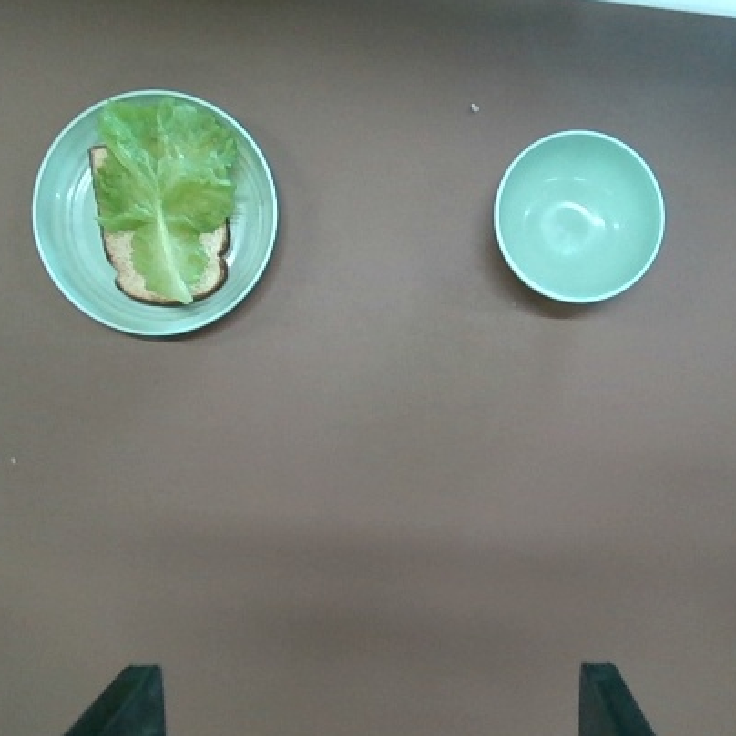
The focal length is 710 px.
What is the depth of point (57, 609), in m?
0.60
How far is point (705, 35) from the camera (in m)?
0.60
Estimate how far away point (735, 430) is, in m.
0.61
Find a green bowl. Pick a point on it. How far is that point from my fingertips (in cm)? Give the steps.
Where the fingertips would meet: pixel (373, 679), depth ≈ 16.4 cm
Green bowl: pixel (580, 214), depth ≈ 58.4 cm
Ahead = object depth - fingertip depth = 58.4 - 16.4 = 42.0 cm
Right of the fingertips ≈ 14.5 cm
Down from the fingertips ≈ -22.7 cm
Total distance = √(ahead² + right² + down²) = √(42.0² + 14.5² + (-22.7)²) = 49.9 cm
